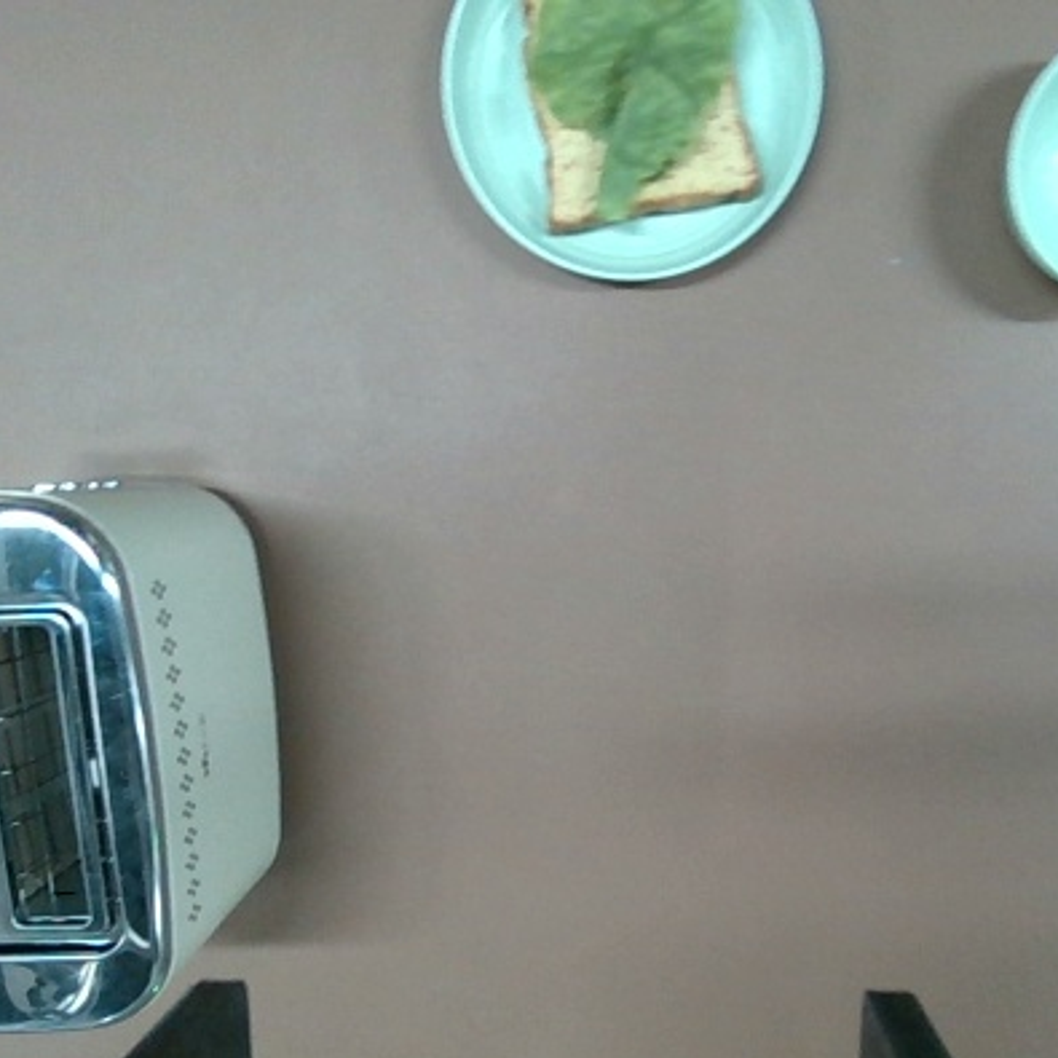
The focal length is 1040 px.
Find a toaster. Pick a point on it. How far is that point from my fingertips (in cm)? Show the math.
Where the fingertips would meet: at (556, 1046), depth ≈ 16.4 cm
Toaster: at (87, 617), depth ≈ 44.1 cm
Ahead = object depth - fingertip depth = 44.1 - 16.4 = 27.7 cm
Right of the fingertips ≈ -21.8 cm
Down from the fingertips ≈ -7.8 cm
Total distance = √(ahead² + right² + down²) = √(27.7² + (-21.8)² + (-7.8)²) = 36.1 cm
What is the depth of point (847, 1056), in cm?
67.1
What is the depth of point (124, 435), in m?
0.603
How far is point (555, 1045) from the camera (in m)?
0.673
